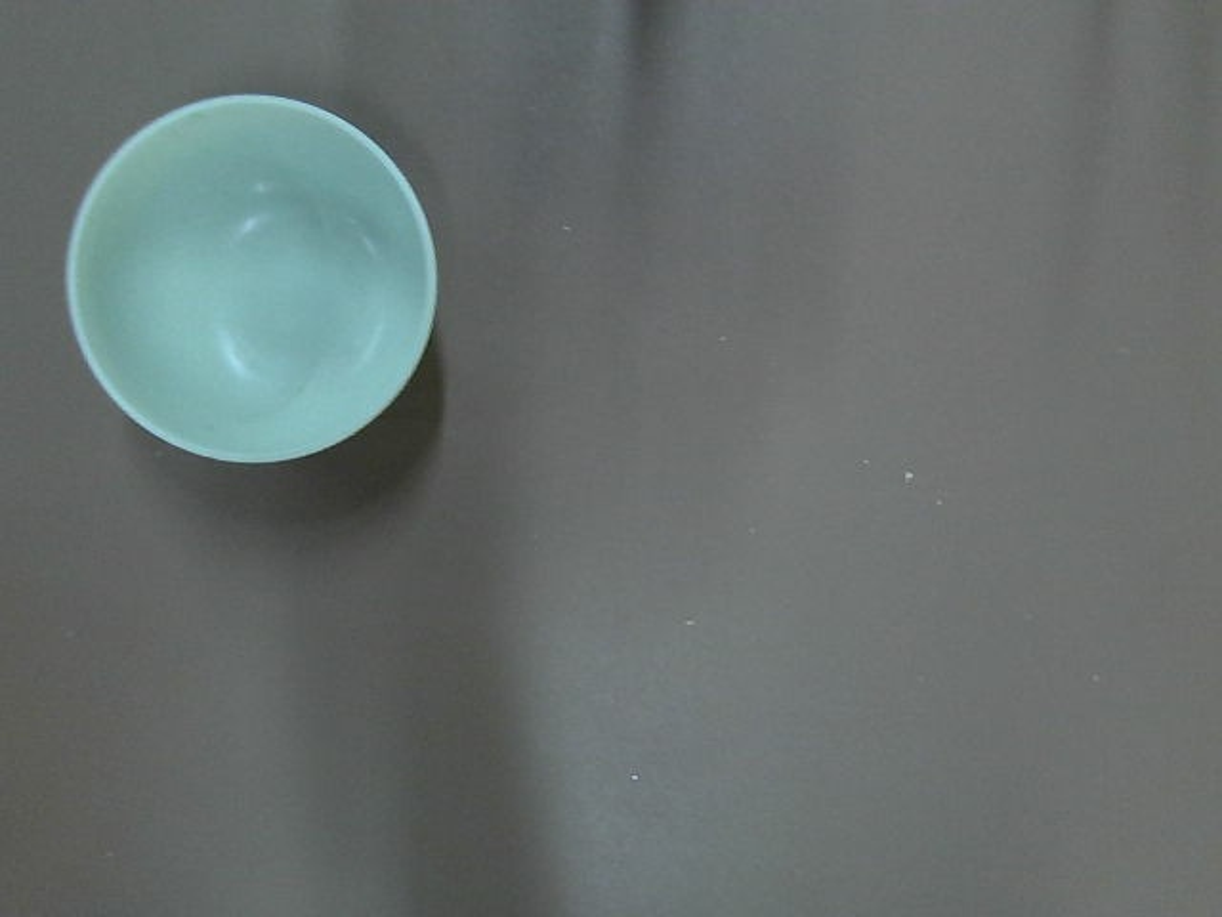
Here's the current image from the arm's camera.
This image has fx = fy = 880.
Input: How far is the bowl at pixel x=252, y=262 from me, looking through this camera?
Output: 0.375 m.
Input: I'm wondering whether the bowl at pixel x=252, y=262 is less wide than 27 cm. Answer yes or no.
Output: Yes.
